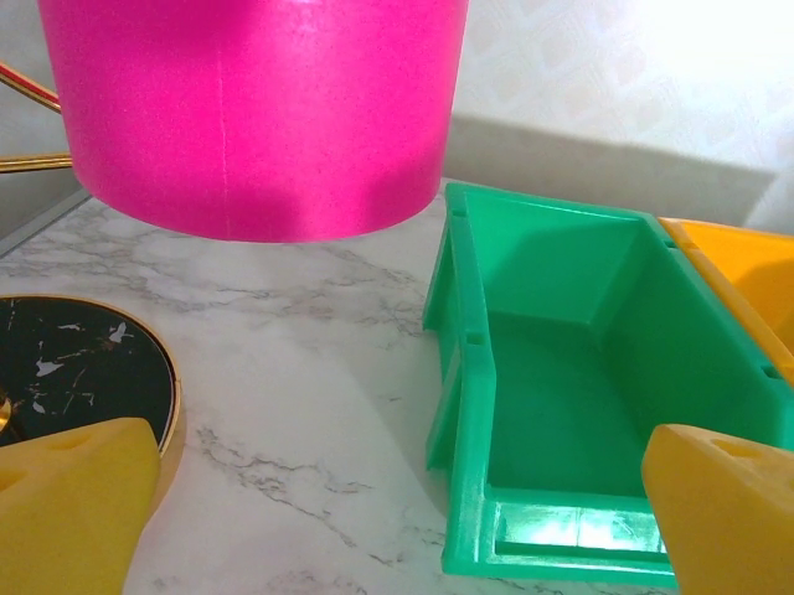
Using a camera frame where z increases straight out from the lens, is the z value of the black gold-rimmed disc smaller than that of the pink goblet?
No.
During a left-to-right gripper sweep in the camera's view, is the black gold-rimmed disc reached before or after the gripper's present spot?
Before.
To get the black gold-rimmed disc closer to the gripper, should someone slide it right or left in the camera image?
Right.
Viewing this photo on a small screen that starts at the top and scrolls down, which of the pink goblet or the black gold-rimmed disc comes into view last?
The black gold-rimmed disc.
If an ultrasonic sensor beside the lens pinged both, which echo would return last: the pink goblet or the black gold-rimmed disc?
The black gold-rimmed disc.
